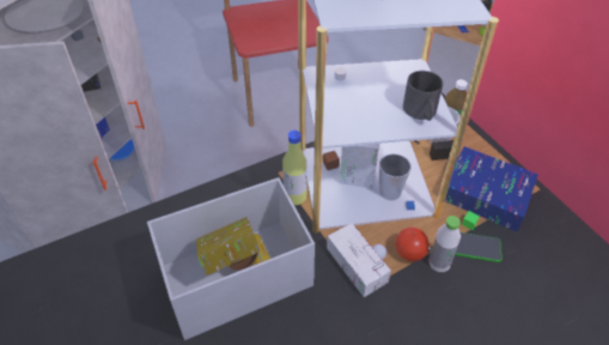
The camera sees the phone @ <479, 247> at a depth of 4.3 ft.
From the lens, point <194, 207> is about 3.9 ft away.
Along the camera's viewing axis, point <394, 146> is 5.0 ft out.
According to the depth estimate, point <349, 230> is 4.2 ft from the camera.
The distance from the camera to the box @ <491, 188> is 4.5 ft.
